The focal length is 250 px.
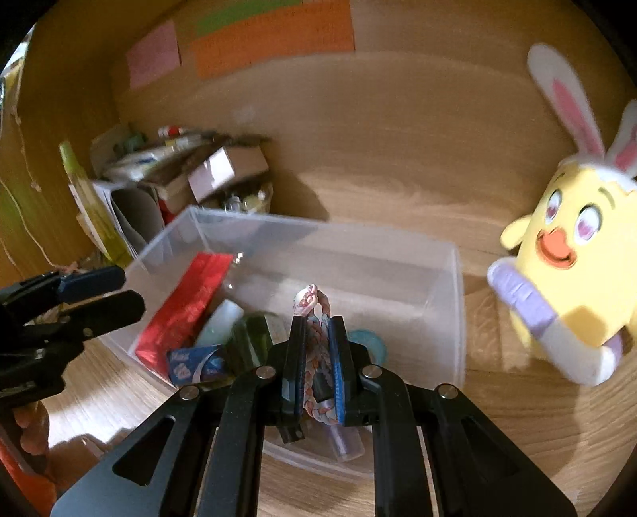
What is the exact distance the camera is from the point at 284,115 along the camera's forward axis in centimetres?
24.2

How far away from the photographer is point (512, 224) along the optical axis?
20.5cm

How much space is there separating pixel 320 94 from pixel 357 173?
0.322 ft

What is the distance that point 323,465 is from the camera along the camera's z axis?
0.077 m

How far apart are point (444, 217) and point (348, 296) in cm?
14.5

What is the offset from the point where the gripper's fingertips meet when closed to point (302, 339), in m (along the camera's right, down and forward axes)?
(-0.006, -0.006, -0.032)

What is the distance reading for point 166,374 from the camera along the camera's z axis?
0.498ft

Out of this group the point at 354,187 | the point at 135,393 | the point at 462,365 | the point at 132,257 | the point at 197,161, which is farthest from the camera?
the point at 132,257

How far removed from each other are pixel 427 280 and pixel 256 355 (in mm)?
143

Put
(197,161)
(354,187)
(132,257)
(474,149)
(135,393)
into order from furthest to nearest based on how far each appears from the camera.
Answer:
(132,257), (354,187), (197,161), (474,149), (135,393)

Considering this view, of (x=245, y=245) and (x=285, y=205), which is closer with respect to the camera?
(x=245, y=245)

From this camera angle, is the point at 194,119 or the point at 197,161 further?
the point at 194,119

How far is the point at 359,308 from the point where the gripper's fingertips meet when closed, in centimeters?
10.0

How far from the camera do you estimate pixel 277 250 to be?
8.97 inches

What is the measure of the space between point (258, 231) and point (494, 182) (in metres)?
0.246

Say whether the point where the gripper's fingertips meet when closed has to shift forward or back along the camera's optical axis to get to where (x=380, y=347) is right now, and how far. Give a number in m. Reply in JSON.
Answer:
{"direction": "forward", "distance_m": 0.038}

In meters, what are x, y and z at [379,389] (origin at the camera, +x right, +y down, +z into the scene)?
(0.021, 0.040, 0.069)

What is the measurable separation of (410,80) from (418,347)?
241mm

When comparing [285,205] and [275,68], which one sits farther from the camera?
[285,205]

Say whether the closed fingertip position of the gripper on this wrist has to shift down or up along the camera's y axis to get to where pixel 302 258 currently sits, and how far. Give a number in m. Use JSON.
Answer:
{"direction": "up", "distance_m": 0.041}

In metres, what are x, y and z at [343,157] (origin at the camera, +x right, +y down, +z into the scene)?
(0.033, -0.118, 0.254)

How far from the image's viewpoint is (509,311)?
0.191 m

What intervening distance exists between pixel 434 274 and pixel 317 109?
0.201m

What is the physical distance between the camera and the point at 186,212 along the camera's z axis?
0.228 meters

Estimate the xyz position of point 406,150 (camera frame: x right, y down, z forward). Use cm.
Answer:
(9.5, -11.7, 22.0)

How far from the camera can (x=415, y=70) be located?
0.159 m

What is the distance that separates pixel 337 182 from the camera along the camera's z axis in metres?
0.279
